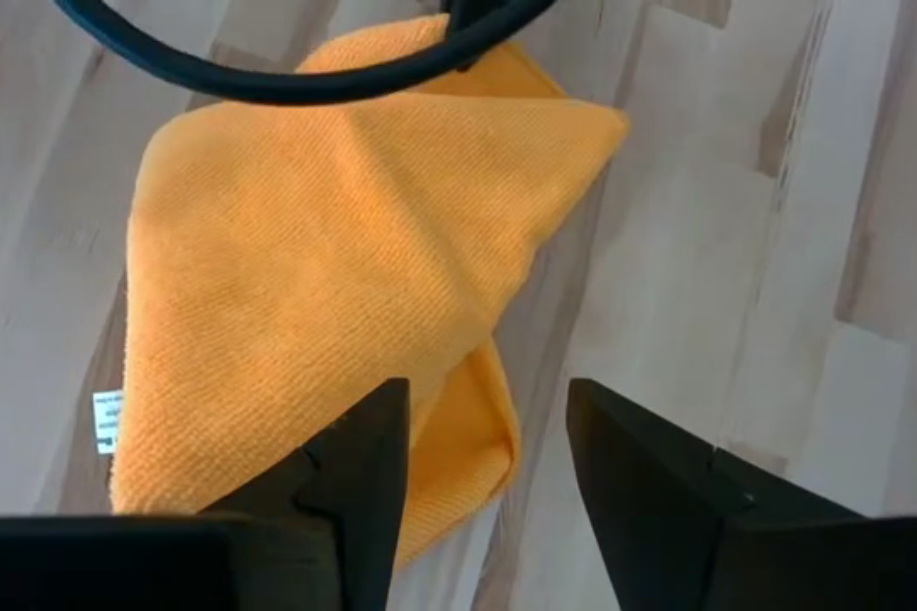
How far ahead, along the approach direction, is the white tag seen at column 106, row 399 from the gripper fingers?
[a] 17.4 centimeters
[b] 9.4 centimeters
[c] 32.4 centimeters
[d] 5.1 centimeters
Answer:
b
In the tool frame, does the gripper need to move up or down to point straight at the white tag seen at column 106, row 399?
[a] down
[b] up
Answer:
a
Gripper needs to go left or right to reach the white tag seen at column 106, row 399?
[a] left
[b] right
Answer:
a
